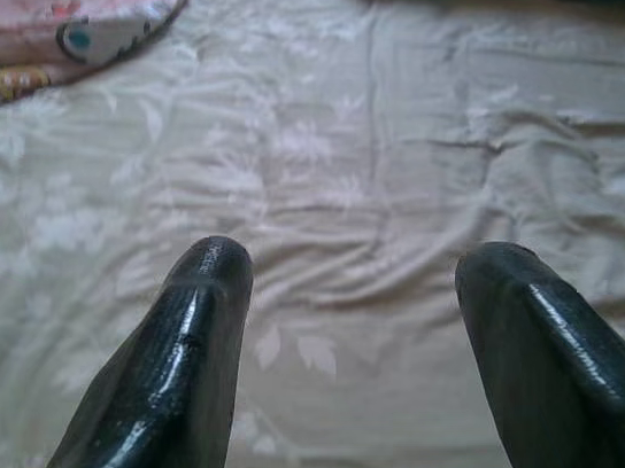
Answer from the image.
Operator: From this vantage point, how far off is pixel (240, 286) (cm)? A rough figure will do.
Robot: 9 centimeters
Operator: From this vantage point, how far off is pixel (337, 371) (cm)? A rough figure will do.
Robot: 38 centimeters
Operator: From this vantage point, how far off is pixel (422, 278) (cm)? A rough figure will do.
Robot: 45 centimeters
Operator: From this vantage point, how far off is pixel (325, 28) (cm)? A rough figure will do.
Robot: 83 centimeters
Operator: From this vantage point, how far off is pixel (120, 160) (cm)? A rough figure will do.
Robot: 55 centimeters
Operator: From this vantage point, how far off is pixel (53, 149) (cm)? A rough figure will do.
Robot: 56 centimeters
